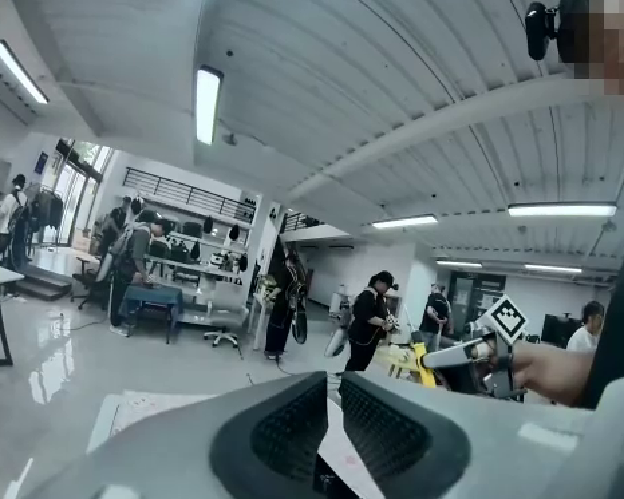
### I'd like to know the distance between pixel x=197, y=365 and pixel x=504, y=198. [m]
4.32

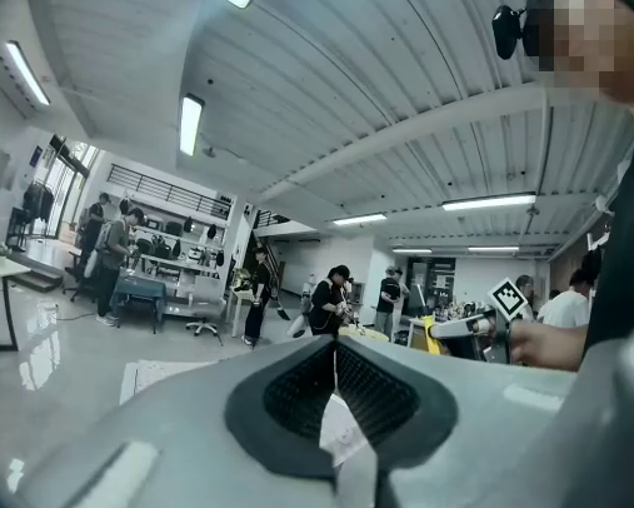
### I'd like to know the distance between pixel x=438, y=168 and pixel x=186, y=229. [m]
3.92

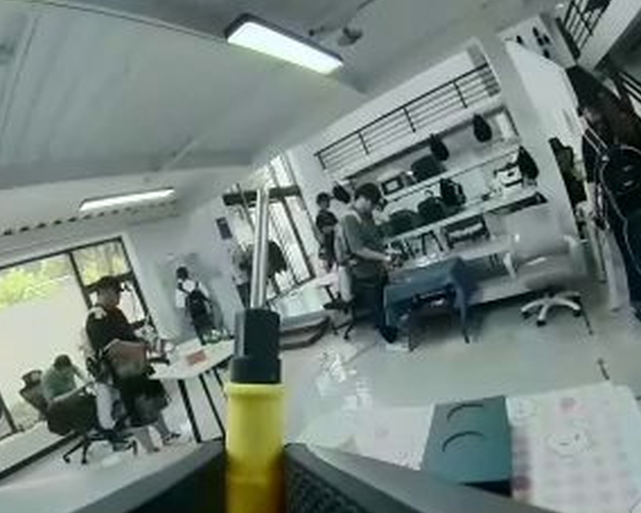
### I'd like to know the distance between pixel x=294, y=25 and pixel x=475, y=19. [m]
1.97

